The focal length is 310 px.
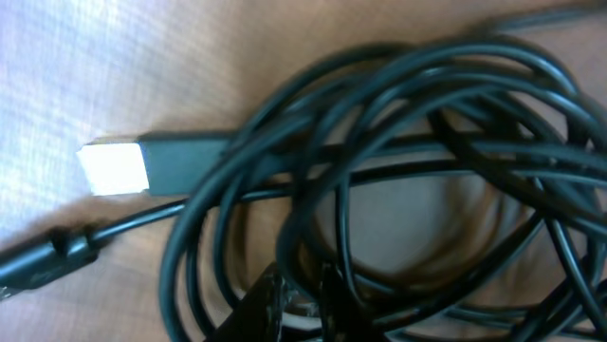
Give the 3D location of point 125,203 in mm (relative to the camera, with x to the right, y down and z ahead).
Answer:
(-47, 8, 80)

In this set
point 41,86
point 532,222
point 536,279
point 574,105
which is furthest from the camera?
point 536,279

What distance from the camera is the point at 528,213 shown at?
0.117 metres

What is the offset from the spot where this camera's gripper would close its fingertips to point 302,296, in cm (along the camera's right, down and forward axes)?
(0.0, 0.6, 0.1)

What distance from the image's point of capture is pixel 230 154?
0.078 meters

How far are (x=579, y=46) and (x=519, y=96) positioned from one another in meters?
0.019

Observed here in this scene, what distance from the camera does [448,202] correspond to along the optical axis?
0.359ft

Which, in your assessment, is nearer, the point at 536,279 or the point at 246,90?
the point at 246,90

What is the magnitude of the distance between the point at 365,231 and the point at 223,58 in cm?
7.1

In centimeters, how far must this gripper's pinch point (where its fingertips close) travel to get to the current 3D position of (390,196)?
4.0

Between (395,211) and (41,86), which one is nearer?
(41,86)

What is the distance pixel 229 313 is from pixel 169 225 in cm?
3.4

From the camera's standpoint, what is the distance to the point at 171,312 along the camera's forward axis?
89mm

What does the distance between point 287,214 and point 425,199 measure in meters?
0.049

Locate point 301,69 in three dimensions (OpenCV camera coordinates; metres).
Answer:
(-0.001, -0.025, 0.075)

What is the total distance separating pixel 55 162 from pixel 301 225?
0.205 ft

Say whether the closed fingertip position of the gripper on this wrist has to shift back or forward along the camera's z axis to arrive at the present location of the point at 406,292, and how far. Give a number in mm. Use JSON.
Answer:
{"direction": "forward", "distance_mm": 19}

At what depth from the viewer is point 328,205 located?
0.320 ft

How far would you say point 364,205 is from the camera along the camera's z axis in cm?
10.3

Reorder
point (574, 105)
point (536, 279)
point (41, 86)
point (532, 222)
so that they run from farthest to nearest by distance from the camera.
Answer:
point (536, 279) → point (532, 222) → point (574, 105) → point (41, 86)

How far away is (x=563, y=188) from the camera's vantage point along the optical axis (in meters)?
0.099

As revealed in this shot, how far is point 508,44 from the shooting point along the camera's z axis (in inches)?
3.15

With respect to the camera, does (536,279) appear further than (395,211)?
Yes

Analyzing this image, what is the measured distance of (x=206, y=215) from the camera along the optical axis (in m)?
0.082

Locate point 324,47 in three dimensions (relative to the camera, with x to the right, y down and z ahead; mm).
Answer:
(5, -30, 74)

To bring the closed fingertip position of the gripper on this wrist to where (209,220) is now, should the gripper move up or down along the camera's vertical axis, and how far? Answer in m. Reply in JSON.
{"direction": "up", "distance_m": 0.020}

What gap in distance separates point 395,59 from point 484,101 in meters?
0.032
